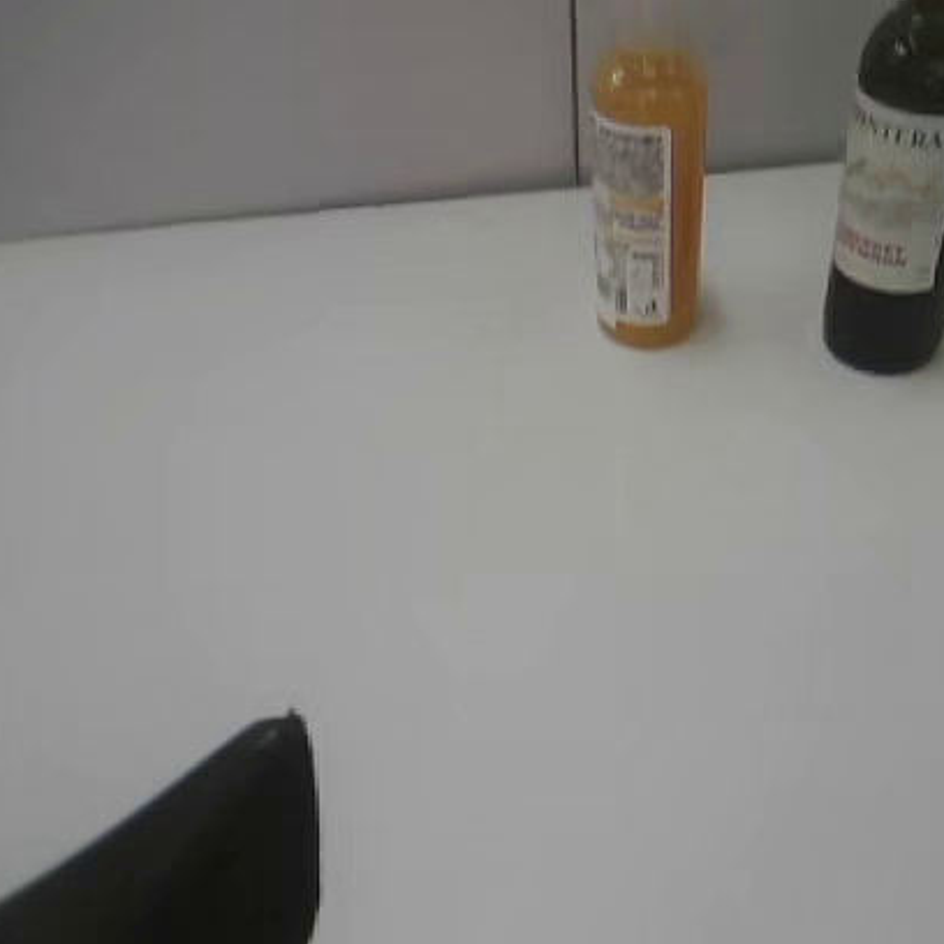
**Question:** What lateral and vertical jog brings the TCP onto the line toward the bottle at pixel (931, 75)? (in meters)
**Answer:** right: 0.114 m, up: 0.073 m

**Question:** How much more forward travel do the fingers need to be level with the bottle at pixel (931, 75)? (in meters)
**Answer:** 0.366 m

